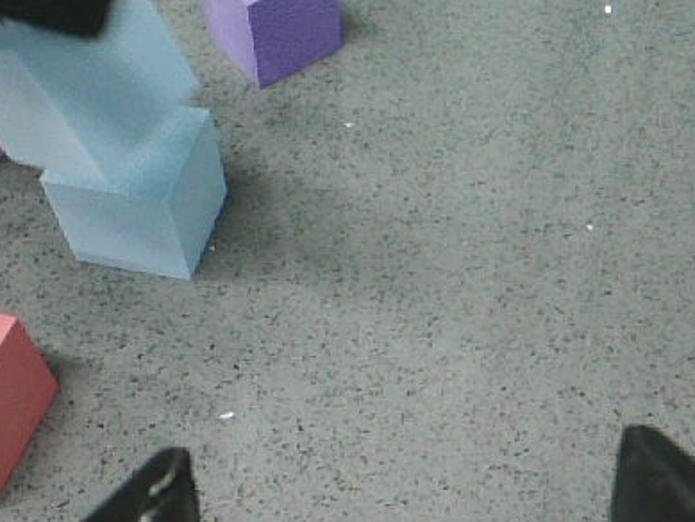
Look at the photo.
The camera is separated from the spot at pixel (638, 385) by 40 centimetres.
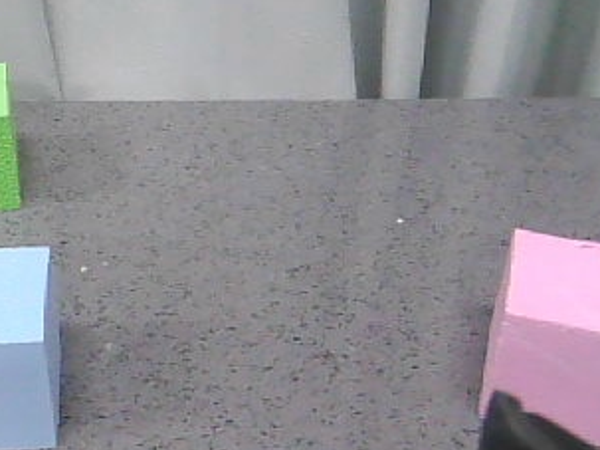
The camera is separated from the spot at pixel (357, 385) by 44 centimetres.
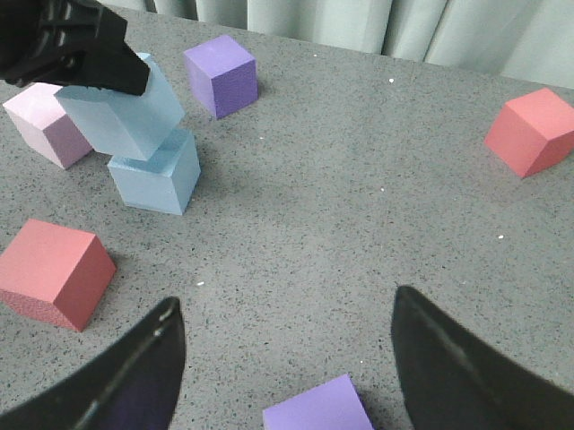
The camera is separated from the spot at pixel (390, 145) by 51 centimetres.
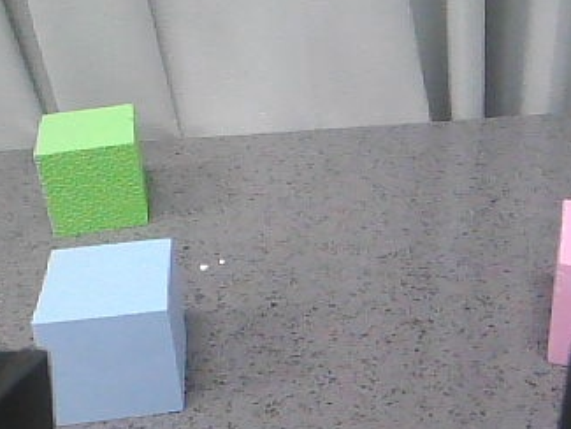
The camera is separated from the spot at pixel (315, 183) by 60 centimetres.
